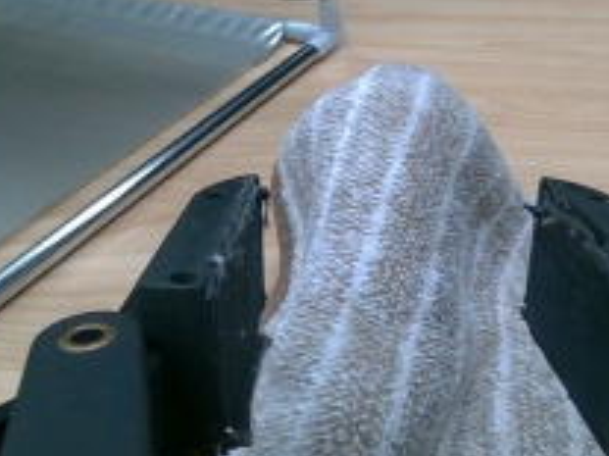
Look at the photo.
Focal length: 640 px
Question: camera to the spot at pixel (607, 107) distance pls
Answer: 27.8 cm

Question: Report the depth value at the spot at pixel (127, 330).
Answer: 7.1 cm

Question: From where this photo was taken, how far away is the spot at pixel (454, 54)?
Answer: 33.5 cm

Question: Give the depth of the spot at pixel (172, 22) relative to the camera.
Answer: 40.7 cm

